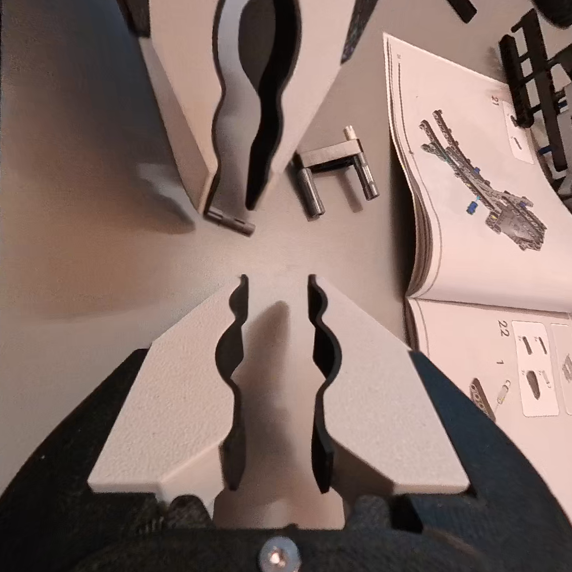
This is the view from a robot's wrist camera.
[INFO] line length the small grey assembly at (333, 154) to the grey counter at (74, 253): 5.2 in
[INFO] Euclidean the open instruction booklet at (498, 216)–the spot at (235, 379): 6.9 in
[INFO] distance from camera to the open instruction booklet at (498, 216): 8.3 in
